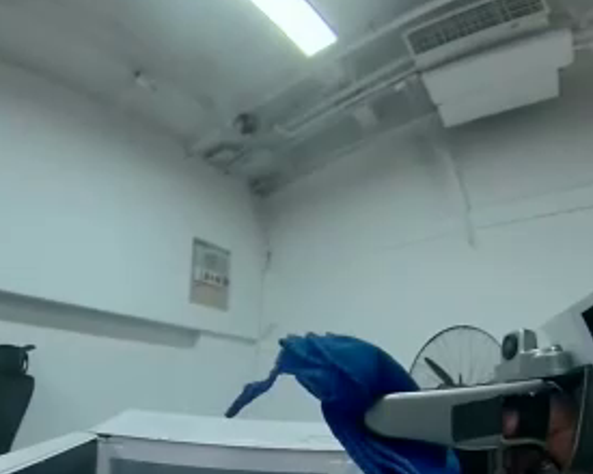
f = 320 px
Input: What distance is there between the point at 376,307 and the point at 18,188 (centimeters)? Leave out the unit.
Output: 255
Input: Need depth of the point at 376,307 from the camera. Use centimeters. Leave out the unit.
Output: 252
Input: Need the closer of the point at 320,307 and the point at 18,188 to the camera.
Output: point at 18,188
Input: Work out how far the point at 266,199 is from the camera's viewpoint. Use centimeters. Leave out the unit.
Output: 353
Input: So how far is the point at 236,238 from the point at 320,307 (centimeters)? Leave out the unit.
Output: 97
